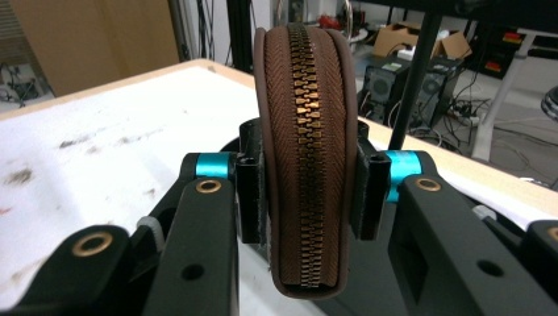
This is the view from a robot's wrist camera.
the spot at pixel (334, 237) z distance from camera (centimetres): 9.7
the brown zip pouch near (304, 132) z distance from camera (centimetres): 8.6
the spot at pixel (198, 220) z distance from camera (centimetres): 6.2
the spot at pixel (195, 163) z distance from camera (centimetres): 8.9
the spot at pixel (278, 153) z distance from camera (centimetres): 8.9
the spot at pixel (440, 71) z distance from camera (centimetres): 139.8
